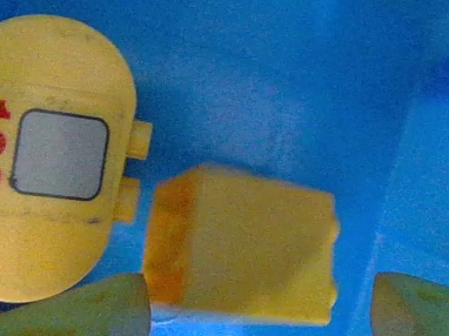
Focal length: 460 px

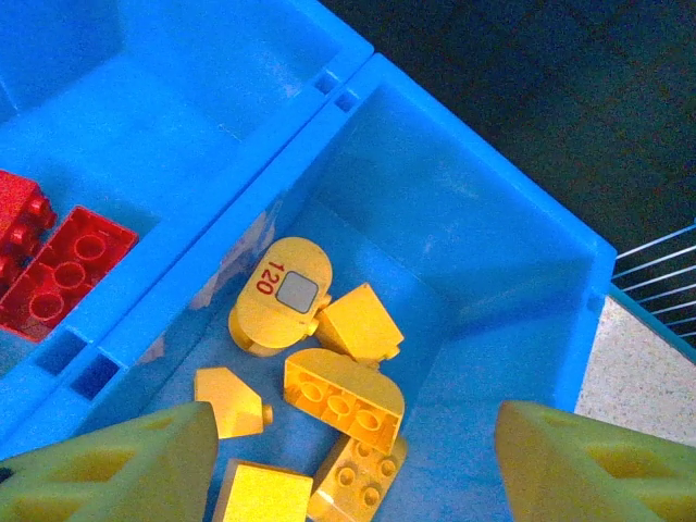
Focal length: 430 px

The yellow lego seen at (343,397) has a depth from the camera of 208 millimetres.
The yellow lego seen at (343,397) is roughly 36 millimetres across.
